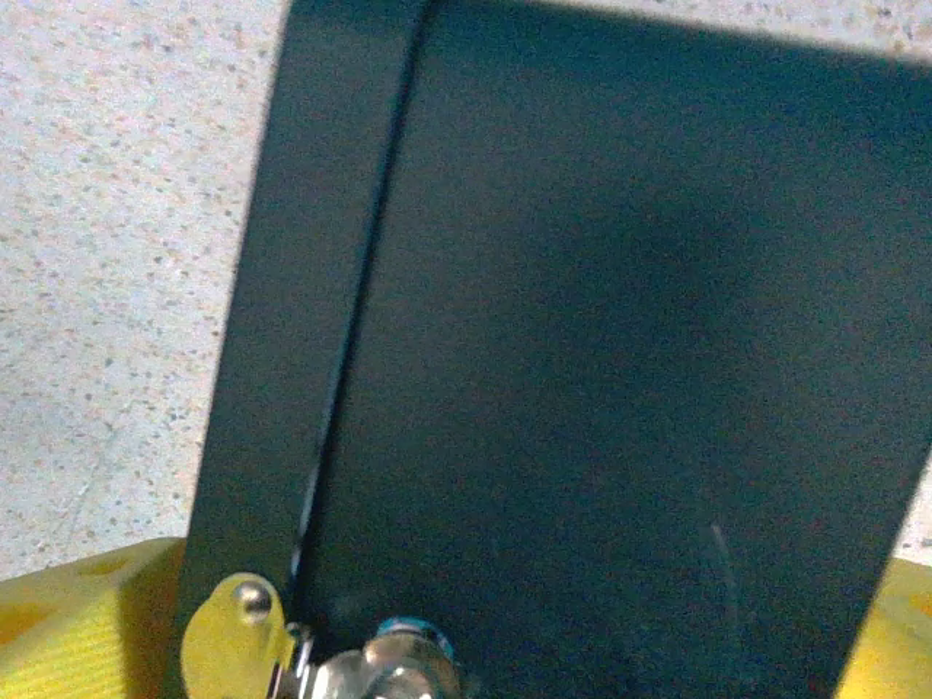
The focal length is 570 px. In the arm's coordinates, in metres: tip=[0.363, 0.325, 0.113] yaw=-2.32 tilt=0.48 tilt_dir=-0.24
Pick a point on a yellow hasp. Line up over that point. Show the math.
Yellow hasp: at (233, 624)
Spot straight below the gripper: (476, 567)
Offset right in the image ≈ -0.020 m
Offset up in the image ≈ 0.004 m
Image right, in the arm's axes = (cos(yaw), sin(yaw)) = (cos(-2.32), sin(-2.32)) = (-0.681, -0.732)
Image up, in the arm's axes = (-sin(yaw), cos(yaw)) = (0.732, -0.681)
Move = offset right × image right + offset up × image up = -0.020 × (-0.681, -0.732) + 0.004 × (0.732, -0.681) = (0.017, 0.012) m
Target = tip + move = (0.363, 0.325) + (0.017, 0.012) = (0.380, 0.337) m
Length of the move = √(0.017² + 0.012²) = 0.021 m
Lined up before moving (within 0.02 m)? 0.021 ≥ 0.02, so no
